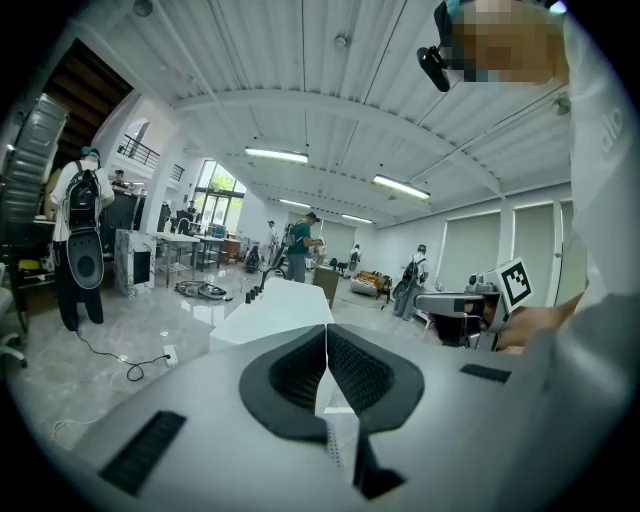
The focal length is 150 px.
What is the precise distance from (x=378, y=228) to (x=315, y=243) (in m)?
3.973

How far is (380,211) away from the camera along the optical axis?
498.9 centimetres

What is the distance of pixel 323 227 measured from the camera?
5.070 metres

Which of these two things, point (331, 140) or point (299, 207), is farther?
point (299, 207)

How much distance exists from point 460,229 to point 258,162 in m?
5.216

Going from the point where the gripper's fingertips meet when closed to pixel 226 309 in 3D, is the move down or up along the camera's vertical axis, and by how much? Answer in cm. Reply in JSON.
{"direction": "down", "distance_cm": 73.4}

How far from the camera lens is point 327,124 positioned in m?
1.867

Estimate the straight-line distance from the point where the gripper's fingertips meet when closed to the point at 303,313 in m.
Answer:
1.194

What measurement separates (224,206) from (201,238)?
101.43 inches

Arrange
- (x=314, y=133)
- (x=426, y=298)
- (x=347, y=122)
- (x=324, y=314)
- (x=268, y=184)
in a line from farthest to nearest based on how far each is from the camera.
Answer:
(x=268, y=184)
(x=314, y=133)
(x=347, y=122)
(x=324, y=314)
(x=426, y=298)

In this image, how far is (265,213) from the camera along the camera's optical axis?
4897 mm

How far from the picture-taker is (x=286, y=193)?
4.782 m

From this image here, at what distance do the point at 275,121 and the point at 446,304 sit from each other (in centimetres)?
293.3

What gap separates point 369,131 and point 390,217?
141.45 inches

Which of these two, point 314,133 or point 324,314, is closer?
point 324,314

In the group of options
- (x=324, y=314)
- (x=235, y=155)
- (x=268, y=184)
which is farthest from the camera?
(x=268, y=184)

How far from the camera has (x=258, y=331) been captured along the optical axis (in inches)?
31.28

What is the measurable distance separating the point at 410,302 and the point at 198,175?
839.2 cm

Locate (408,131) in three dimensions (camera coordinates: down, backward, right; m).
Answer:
(-1.550, -1.455, 1.085)

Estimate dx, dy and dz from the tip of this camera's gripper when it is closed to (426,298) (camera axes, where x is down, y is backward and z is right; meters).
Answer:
(0.015, -0.087, 0.148)

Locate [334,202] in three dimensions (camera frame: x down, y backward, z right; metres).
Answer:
(-1.696, -4.860, 0.386)

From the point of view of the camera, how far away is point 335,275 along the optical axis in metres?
2.876

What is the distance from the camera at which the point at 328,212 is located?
5132 millimetres

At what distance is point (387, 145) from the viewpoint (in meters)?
2.022

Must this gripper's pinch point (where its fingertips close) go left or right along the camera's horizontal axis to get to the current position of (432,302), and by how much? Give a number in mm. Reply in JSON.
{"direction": "right", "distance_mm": 155}

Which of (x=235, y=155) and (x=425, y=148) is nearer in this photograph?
(x=425, y=148)

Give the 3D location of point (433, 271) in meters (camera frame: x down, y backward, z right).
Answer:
(0.486, -3.537, 2.978)
